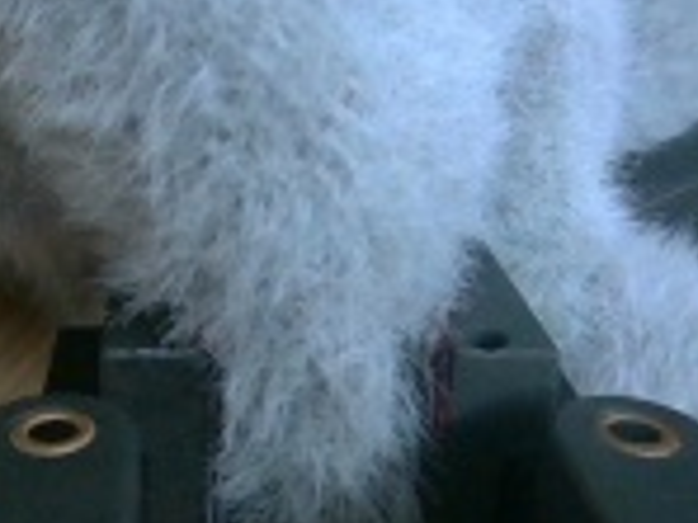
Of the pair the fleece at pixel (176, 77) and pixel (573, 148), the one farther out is pixel (573, 148).
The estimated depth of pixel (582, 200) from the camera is 10 cm.
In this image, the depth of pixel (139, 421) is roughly 8 cm.
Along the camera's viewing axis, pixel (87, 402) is 7 cm out.
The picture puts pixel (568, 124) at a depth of 10 cm.
